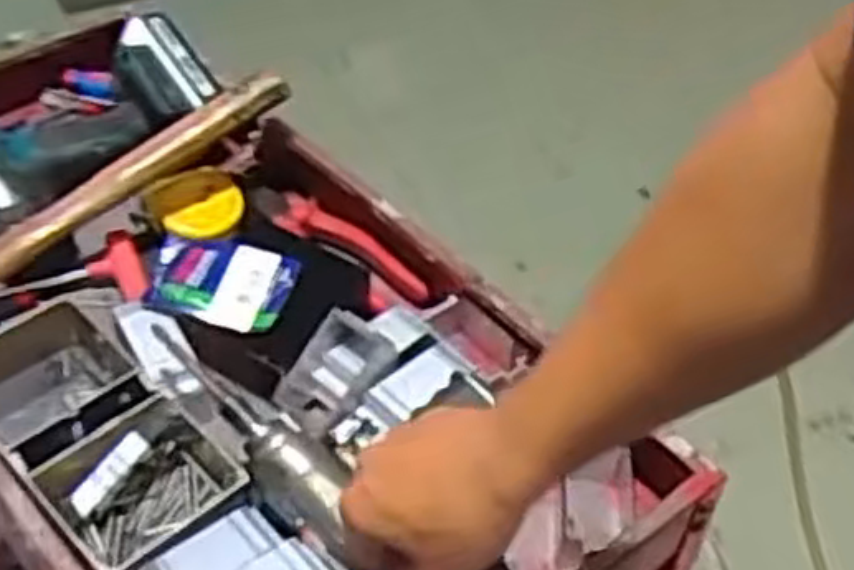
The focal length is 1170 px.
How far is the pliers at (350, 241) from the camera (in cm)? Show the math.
Edges: (254, 193), (432, 296)
Real span across the line of sight ≈ 15.9 cm
Span in the image = √((432 - 254)² + (296 - 193)²) = 206 px
Distance = focal length × real span / span in the image = 1170 × 15.9 / 206 = 90.3 cm
